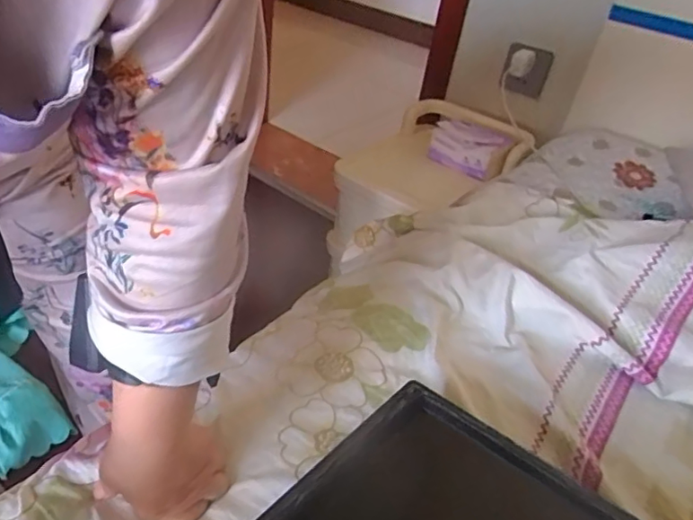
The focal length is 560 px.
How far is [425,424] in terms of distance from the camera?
474mm

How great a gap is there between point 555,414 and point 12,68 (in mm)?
529

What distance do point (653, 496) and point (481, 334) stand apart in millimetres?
214

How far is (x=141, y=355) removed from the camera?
324 mm

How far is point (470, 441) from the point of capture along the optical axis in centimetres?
46.3

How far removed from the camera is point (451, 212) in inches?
30.82

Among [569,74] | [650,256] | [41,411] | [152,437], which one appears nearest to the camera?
[152,437]

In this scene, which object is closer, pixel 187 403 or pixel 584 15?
pixel 187 403

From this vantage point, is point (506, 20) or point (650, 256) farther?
point (506, 20)

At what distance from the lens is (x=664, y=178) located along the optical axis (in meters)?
0.942

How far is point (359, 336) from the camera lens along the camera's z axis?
601 mm

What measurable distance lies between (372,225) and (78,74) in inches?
24.84

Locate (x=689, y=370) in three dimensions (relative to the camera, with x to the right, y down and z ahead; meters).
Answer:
(0.356, 0.117, 0.631)

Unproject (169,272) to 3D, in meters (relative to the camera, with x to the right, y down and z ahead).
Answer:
(-0.098, 0.007, 0.300)

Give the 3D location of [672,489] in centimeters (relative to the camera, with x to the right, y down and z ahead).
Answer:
(28.9, 20.6, 53.2)

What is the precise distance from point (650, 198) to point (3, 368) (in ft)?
3.845

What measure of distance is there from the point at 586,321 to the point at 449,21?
0.825 m

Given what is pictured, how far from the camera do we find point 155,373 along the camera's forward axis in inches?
12.96

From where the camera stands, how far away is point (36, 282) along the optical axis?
0.575 meters

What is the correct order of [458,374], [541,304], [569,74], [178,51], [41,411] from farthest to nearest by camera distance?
[569,74] → [41,411] → [541,304] → [458,374] → [178,51]

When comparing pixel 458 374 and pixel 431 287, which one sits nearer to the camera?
pixel 458 374

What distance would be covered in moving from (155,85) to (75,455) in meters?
0.369

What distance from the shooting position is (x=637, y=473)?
1.757ft
